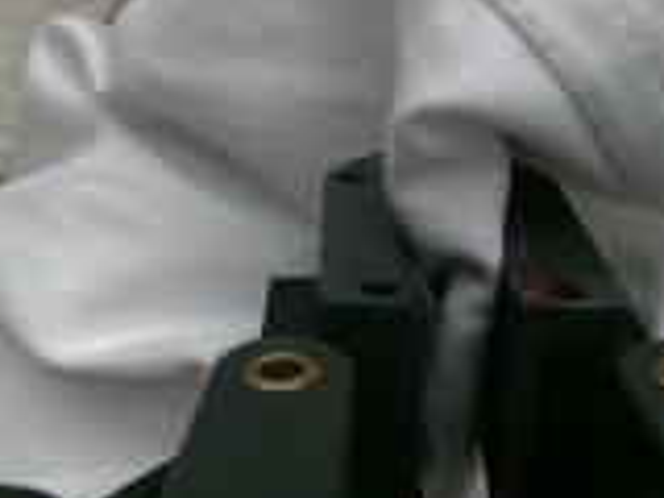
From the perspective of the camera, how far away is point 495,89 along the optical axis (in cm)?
8.9

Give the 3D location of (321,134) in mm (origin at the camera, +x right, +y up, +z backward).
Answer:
(-1, 14, -106)

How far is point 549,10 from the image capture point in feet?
0.293

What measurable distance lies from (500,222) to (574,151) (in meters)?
0.011

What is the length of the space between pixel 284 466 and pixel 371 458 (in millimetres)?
21

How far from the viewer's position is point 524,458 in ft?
0.260

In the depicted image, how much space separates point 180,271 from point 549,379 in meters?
0.054

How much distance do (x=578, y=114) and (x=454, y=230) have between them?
0.018 meters

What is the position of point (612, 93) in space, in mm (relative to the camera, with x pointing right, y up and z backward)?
(28, 16, -90)

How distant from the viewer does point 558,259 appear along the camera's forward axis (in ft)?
0.272

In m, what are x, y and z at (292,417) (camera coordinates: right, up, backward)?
(-0.003, -0.012, -0.066)

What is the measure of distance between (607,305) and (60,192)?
2.87 inches

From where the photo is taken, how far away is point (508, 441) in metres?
0.082

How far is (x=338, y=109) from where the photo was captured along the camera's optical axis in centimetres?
10.4

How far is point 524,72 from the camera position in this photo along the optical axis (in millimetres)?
90

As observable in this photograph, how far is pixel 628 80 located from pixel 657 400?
0.036 m

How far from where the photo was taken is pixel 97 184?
0.118m

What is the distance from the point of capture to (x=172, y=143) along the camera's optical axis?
0.385ft
